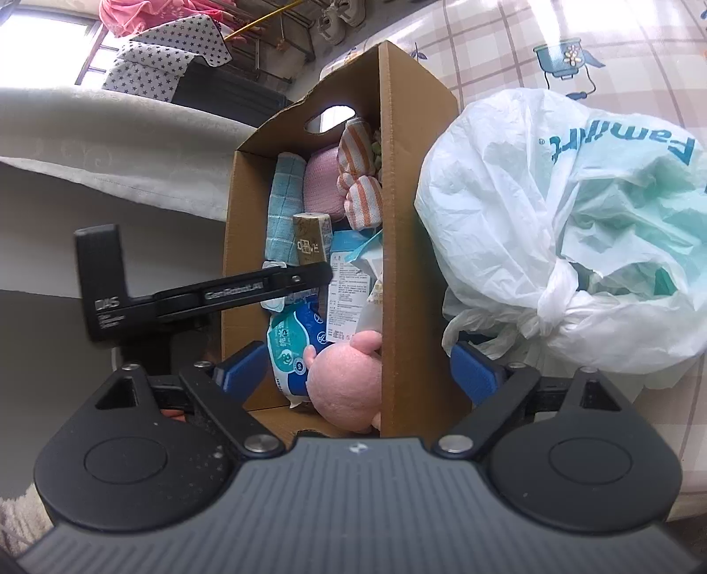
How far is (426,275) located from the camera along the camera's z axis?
0.214 meters

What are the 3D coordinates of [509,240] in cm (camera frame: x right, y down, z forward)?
(7.0, -1.4, 14.1)

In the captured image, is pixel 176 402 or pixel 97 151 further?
pixel 97 151

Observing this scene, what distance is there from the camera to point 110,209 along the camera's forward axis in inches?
24.52

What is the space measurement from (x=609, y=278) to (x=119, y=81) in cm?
123.1

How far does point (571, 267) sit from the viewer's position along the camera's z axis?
122 mm

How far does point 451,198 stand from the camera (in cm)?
17.3

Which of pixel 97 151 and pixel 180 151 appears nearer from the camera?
pixel 97 151

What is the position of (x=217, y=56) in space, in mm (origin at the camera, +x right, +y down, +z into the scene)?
(-521, -796, 943)

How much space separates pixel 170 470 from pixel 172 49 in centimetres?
120.6

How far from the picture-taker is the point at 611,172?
0.345ft

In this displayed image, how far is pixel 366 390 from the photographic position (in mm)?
291

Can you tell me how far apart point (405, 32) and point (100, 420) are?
496 mm

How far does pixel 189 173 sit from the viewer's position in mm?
768

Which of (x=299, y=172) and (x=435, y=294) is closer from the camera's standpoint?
(x=435, y=294)

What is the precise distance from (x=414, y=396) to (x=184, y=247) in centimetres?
77.3

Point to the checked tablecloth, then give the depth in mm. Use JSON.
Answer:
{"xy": [495, 49], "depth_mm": 273}

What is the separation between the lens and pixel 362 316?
343 mm
